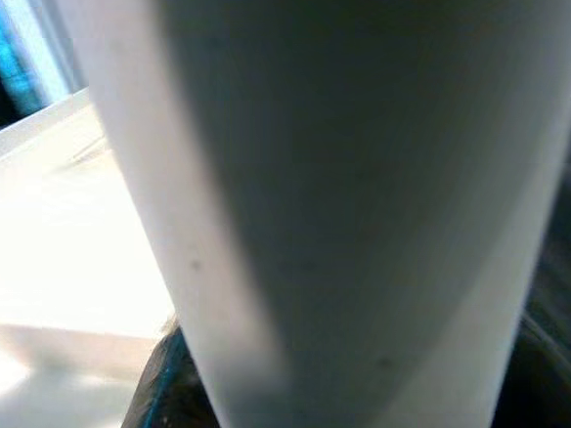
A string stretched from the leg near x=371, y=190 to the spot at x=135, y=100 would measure 3cm.
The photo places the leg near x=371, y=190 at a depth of 5cm.
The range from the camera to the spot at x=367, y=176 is 4cm.
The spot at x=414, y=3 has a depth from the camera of 4cm.
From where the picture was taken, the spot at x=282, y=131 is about 4cm away.
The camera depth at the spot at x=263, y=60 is 4cm.
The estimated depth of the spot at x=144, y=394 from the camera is 6cm.
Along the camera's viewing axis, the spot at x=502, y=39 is 4cm out.
